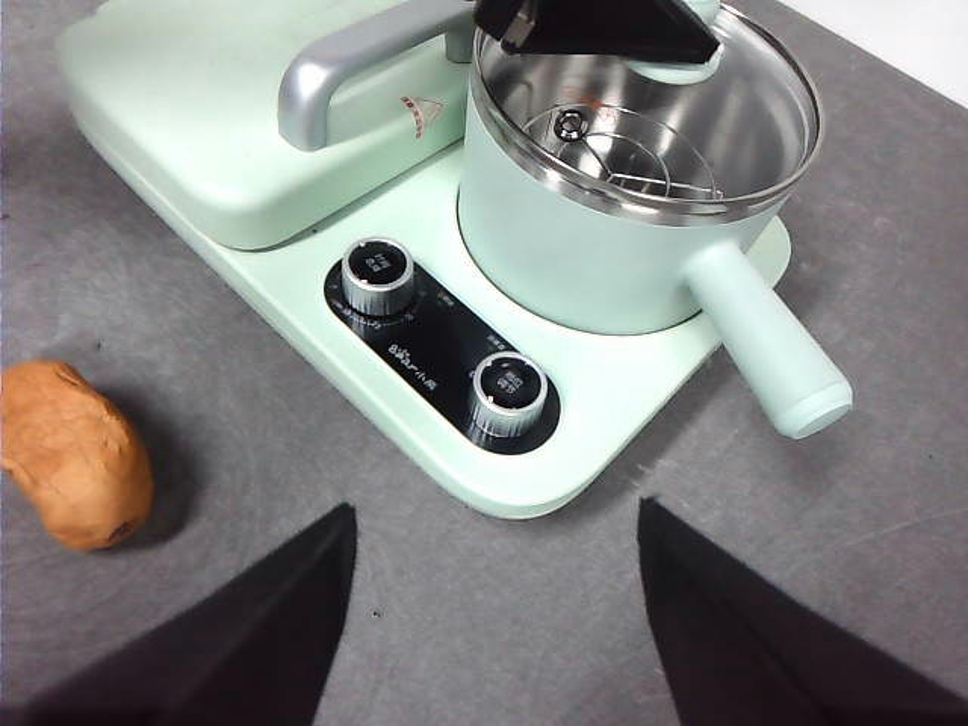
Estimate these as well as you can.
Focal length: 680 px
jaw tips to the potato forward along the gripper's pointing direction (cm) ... 14
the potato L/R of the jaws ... left
